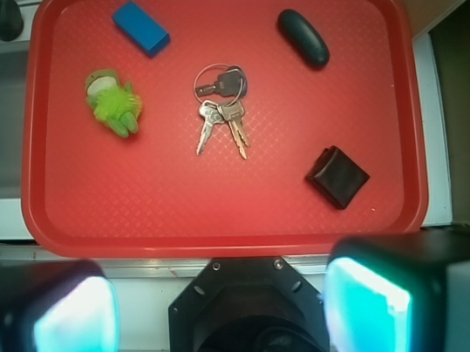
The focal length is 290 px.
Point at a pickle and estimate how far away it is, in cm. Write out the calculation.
Position in the image: (303, 39)
Endpoints: (282, 12), (326, 63)
Size in pixels = √((326 - 282)² + (63 - 12)²) = 67 px
Actual size ≈ 7.2 cm
Distance from the camera = focal length · actual size / size in pixels = 290 · 7.2 / 67 = 31.2 cm
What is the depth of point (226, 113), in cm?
30.2
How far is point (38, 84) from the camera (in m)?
0.295
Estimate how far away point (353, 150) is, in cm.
30.3
